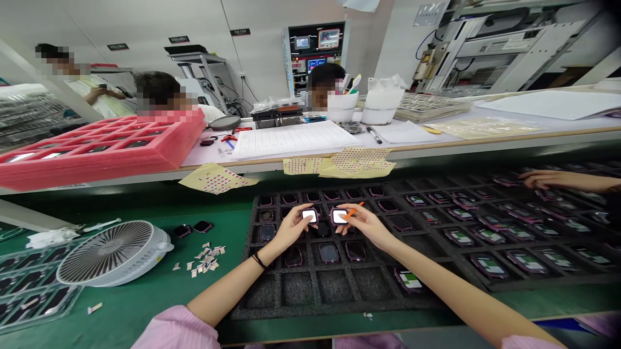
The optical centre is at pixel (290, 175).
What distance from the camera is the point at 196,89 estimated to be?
180.6 centimetres

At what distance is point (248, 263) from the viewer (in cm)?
28.8

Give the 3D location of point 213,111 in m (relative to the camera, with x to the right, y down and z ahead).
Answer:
(-0.508, -0.562, 1.020)

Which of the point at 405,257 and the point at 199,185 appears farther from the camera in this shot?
the point at 199,185

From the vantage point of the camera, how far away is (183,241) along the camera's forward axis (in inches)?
17.08

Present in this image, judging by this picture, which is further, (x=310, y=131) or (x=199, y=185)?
(x=310, y=131)

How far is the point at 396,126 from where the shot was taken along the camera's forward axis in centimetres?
42.9

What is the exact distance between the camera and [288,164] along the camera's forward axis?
358 mm

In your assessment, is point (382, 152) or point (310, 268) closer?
point (310, 268)

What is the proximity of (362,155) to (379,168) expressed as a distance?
83mm

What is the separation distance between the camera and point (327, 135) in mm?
407

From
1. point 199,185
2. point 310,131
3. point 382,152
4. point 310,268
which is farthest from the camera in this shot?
point 310,131

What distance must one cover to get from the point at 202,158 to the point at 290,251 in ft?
1.242

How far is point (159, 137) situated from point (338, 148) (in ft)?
1.192

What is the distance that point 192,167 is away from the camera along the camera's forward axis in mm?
350

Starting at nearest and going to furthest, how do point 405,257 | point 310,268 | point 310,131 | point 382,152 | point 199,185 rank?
1. point 405,257
2. point 310,268
3. point 382,152
4. point 199,185
5. point 310,131

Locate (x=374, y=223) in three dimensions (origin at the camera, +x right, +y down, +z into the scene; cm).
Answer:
(16.6, 12.5, 30.5)

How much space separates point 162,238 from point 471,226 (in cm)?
77.9

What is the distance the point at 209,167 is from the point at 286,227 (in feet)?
0.806

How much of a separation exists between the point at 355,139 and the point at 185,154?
0.421 meters

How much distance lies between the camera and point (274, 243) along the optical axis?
0.311 m

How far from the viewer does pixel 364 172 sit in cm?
40.0

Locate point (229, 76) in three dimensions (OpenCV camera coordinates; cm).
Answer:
(-96.1, -206.4, 241.2)
